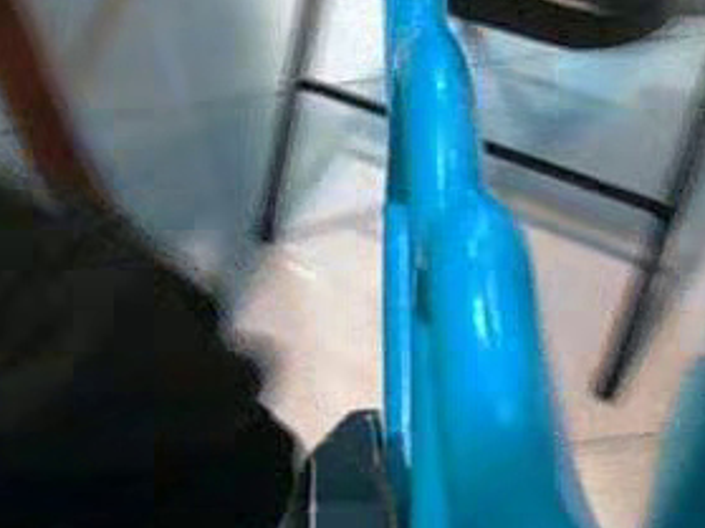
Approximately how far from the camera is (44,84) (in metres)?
0.881

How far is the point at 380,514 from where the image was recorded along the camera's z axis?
8.1cm

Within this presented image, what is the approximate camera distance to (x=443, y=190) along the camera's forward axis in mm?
88

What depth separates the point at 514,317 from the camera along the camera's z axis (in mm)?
72

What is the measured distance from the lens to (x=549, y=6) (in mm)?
724
